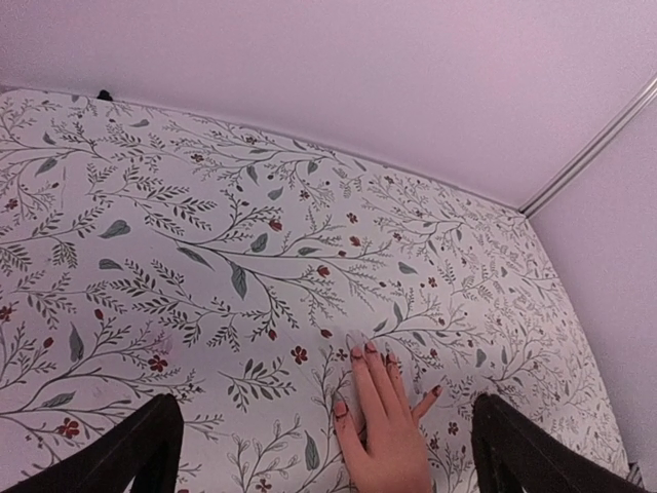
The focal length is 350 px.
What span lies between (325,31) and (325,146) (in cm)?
20.0

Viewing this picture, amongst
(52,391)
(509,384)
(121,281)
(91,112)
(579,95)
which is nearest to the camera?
(52,391)

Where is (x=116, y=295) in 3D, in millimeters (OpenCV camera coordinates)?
(-176, 45, 258)

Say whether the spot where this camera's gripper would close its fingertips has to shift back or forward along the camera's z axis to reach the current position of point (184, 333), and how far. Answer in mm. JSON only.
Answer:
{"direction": "forward", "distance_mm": 177}

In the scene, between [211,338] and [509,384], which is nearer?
[211,338]

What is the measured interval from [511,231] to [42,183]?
83.2cm

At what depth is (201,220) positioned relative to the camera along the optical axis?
1.137ft

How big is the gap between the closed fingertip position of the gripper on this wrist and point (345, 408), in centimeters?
21.3

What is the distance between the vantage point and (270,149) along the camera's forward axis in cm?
46.9

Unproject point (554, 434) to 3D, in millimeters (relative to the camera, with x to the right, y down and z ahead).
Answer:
(353, 297, 402)

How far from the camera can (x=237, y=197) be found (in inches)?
15.26

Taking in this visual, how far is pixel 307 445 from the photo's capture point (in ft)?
0.856

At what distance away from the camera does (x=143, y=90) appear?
410 millimetres

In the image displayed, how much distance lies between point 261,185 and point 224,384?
0.794 ft

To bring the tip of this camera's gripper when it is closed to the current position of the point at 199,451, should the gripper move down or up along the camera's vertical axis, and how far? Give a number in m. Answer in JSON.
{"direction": "down", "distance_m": 0.105}

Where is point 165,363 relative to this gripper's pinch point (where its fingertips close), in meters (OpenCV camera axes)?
(-0.127, 0.044, 0.154)

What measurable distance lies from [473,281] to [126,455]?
53.4 centimetres

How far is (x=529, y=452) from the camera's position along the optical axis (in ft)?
0.200

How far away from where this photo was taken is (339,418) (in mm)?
279

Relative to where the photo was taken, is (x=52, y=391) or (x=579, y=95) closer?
(x=52, y=391)

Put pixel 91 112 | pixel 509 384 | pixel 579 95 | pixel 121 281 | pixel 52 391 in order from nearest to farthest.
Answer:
pixel 52 391 < pixel 121 281 < pixel 91 112 < pixel 509 384 < pixel 579 95

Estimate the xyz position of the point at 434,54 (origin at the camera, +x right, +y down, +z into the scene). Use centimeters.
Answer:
(16.4, -28.0, 45.7)

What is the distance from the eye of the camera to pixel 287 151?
1.587 ft

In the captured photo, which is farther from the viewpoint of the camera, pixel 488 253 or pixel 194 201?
pixel 488 253

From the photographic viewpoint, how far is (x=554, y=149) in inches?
26.99

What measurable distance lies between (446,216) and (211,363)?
18.54 inches

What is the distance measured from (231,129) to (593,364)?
85.2cm
